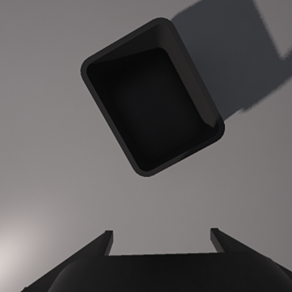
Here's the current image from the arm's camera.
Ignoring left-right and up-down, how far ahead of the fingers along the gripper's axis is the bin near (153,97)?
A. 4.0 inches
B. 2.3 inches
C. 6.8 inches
A. 4.0 inches
